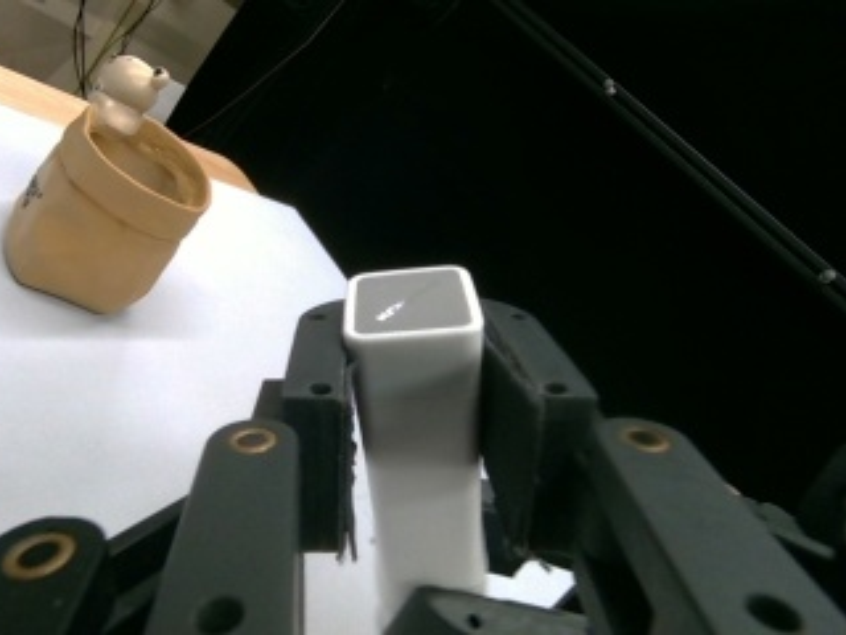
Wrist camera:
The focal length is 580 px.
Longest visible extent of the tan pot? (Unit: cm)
10.0cm

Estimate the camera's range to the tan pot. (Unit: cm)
23.8cm

